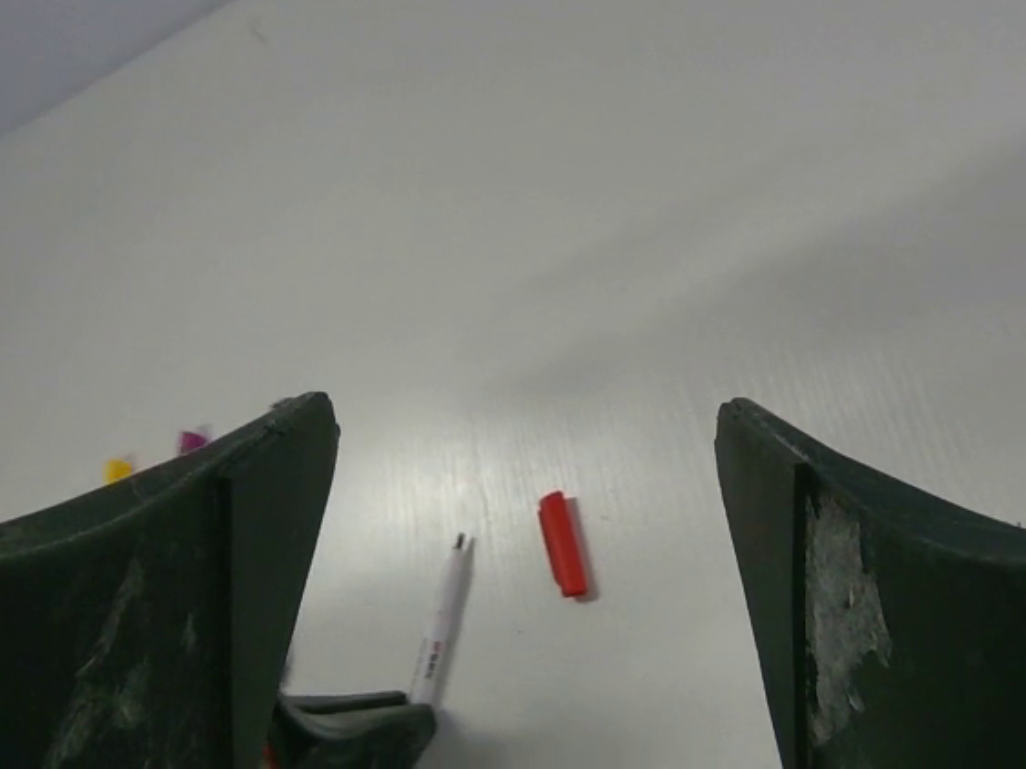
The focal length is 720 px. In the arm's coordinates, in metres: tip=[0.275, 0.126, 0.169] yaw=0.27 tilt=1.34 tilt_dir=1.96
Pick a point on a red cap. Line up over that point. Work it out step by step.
Red cap: pixel (558, 527)
Going straight down, the gripper lands at: (724, 523)
Gap right in the picture ≈ -0.066 m
Gap up in the picture ≈ 0.002 m
Picture right, in the arm's axes = (cos(yaw), sin(yaw)) = (cos(0.27), sin(0.27)) = (0.964, 0.267)
Picture up, in the arm's axes = (-sin(yaw), cos(yaw)) = (-0.267, 0.964)
Move = gap right × picture right + gap up × picture up = -0.066 × (0.964, 0.267) + 0.002 × (-0.267, 0.964) = (-0.064, -0.016) m
Goal = tip + move = (0.275, 0.126) + (-0.064, -0.016) = (0.211, 0.110) m
Distance to move = √((-0.064)² + (-0.016)²) = 0.066 m
Lined up already (within 0.02 m)? 0.066 ≥ 0.02, so no
